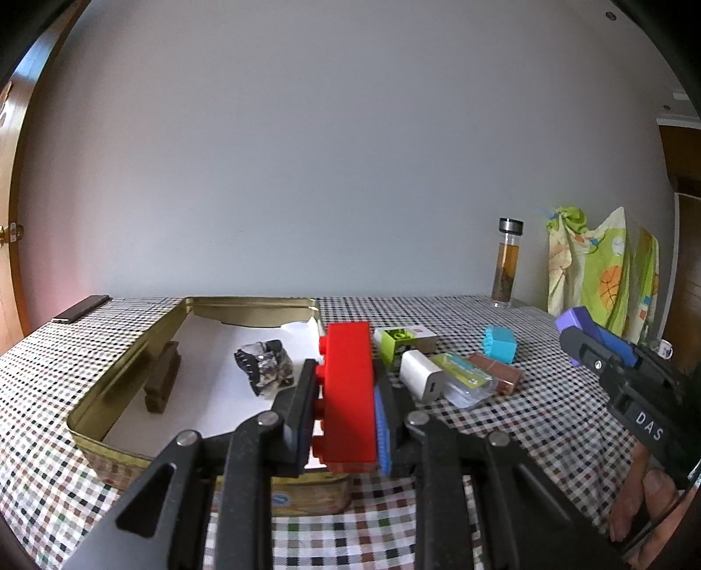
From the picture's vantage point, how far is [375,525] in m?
0.117

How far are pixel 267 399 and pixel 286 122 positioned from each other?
51.2 centimetres

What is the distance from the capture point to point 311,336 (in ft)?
1.151

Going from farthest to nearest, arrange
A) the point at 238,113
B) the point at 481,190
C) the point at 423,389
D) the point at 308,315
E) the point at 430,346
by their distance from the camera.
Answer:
the point at 481,190 > the point at 238,113 > the point at 308,315 > the point at 430,346 > the point at 423,389

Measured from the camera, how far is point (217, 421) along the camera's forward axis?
0.616 feet

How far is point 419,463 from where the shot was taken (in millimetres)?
64

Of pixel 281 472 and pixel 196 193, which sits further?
pixel 196 193

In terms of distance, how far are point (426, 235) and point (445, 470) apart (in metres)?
0.584

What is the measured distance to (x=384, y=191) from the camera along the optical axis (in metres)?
0.536

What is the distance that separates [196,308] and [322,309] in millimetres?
229

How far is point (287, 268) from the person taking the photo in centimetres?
54.8

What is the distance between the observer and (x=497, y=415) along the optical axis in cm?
21.4

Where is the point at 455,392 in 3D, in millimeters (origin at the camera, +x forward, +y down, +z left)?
(231, 90, -109)

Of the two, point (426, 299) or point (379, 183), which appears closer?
point (379, 183)

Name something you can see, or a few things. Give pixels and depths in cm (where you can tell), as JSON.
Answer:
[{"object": "white power bank", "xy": [423, 379], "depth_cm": 23.4}, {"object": "gold tin tray", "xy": [132, 364], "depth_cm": 19.2}, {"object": "brown bar", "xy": [498, 373]}, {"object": "brown block", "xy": [162, 381], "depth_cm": 19.0}, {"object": "green-labelled clear pack", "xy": [465, 379]}, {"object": "glass bottle", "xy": [508, 262]}]

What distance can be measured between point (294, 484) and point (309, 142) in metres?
0.556

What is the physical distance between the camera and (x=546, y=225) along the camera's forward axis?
63.7cm

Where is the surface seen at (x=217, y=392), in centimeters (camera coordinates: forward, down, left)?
(22.5, 8.9, 12.0)
